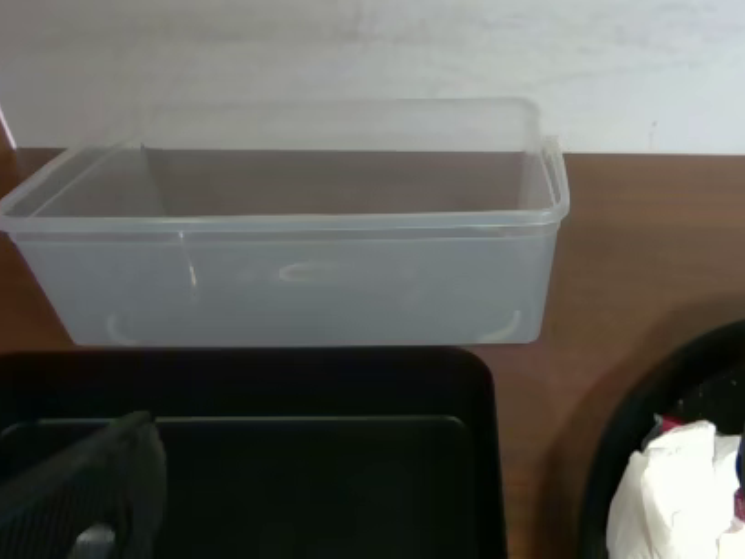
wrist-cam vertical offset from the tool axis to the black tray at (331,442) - 0.153 metres down
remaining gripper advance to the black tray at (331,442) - 0.149 metres
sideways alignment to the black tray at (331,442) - 0.062 metres left
